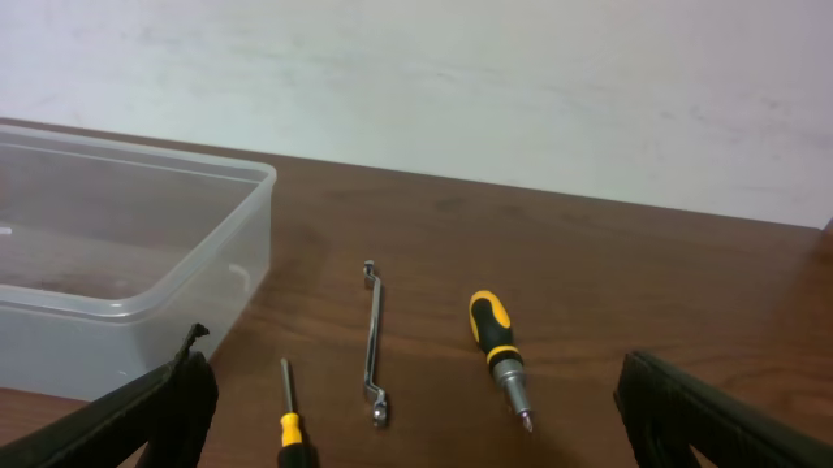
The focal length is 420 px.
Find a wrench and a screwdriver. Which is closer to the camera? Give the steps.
Wrench: at (374, 391), depth ≈ 28.5 cm
Screwdriver: at (487, 312), depth ≈ 33.4 cm
Compare the depths: 28.5 < 33.4
Answer: wrench
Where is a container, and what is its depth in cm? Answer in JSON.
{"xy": [134, 221], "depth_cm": 37.4}
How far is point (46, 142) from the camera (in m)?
0.346
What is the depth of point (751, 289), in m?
0.450
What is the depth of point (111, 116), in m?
0.607
